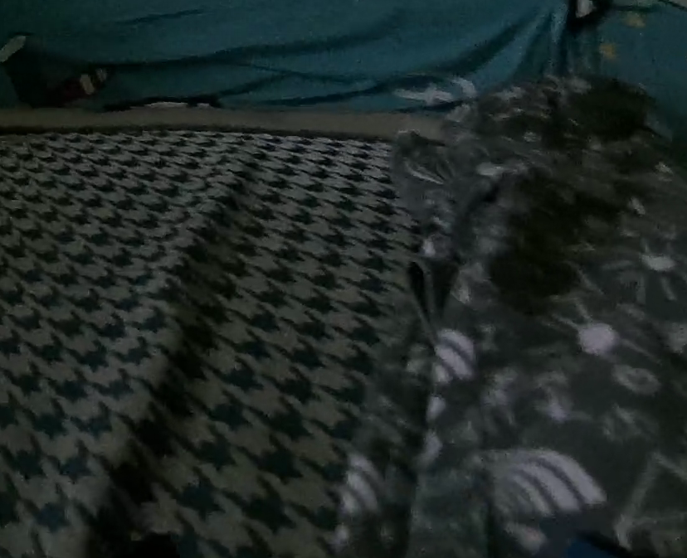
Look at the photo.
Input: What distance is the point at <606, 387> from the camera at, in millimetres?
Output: 202 millimetres
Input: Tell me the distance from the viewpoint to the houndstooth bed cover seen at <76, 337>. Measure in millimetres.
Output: 277 millimetres
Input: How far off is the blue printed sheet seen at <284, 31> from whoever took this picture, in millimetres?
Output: 544 millimetres
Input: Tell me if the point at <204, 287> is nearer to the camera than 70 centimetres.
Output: Yes
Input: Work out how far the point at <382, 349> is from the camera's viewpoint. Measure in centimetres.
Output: 26.5 centimetres
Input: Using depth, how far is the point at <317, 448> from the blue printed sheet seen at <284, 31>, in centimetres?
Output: 43.9 centimetres
